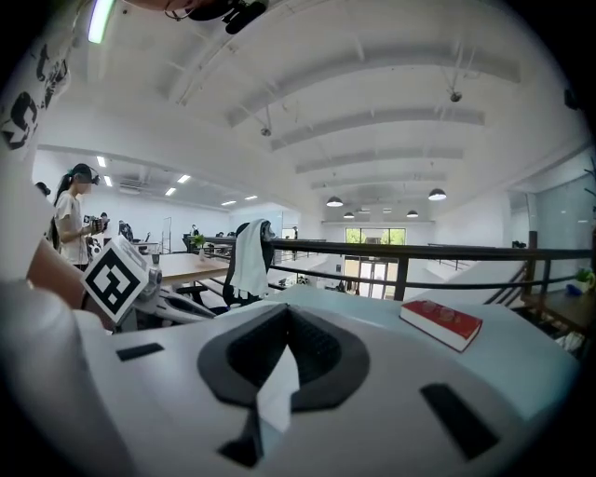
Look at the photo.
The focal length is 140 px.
Input: Give me the range from the camera to the spot at pixel 403,316.
Output: 0.40 metres
Input: Does the spot at pixel 365,138 lie beyond 8 metres of the camera? Yes or no?
Output: No
Input: Report the depth value at the spot at pixel 185,124.
Output: 1.88 metres
Input: By what amount is the spot at pixel 332,110 deeper than the spot at pixel 299,288?
Output: 1.61 metres
